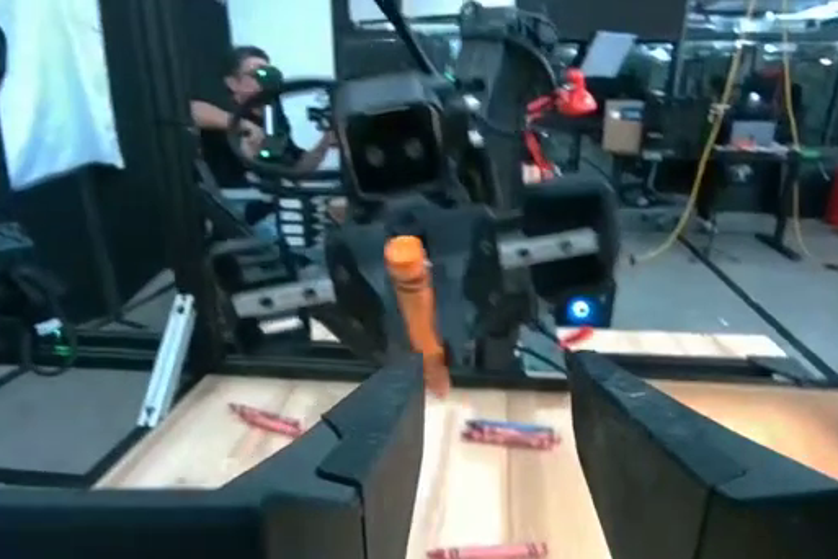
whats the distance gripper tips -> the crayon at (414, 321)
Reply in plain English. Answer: The crayon at (414, 321) is located 2.2 in from the end effector's fingertips.
